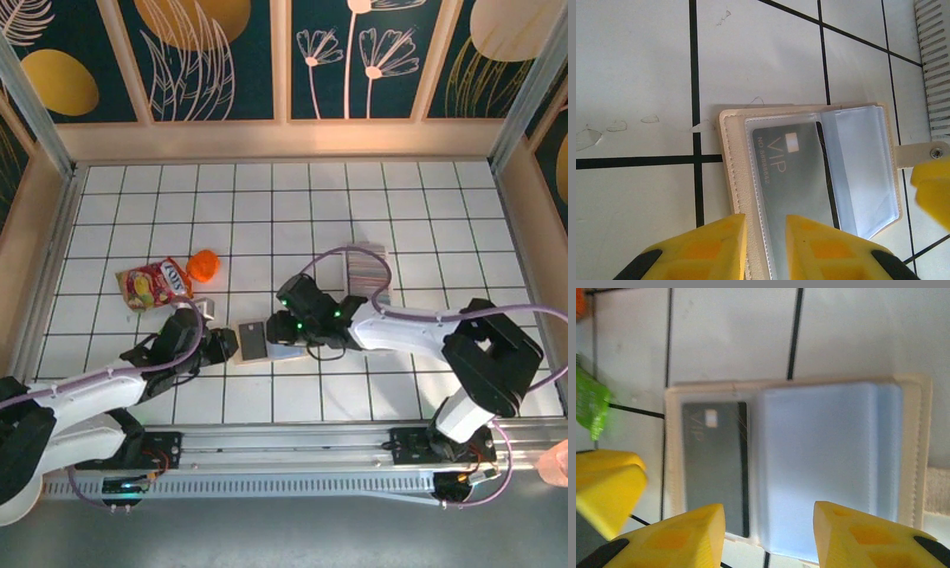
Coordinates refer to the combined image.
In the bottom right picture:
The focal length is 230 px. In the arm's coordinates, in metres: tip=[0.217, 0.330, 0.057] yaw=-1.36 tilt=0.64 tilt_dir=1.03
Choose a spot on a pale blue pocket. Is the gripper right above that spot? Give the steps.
Pale blue pocket: pixel (827, 463)
Where the gripper would land: (800, 490)
Gap right in the picture ≈ 0.016 m
Gap up in the picture ≈ 0.016 m
Picture right, in the arm's axes = (cos(yaw), sin(yaw)) = (cos(-1.36), sin(-1.36)) = (0.209, -0.978)
Picture up, in the arm's axes = (-sin(yaw), cos(yaw)) = (0.978, 0.209)
Move = gap right × picture right + gap up × picture up = 0.016 × (0.209, -0.978) + 0.016 × (0.978, 0.209) = (0.019, -0.012) m
Target = tip + move = (0.217, 0.330) + (0.019, -0.012) = (0.236, 0.318) m
Length of the move = √(0.019² + (-0.012)²) = 0.022 m
Lined up (within 0.02 m)? 0.022 ≥ 0.02, so no
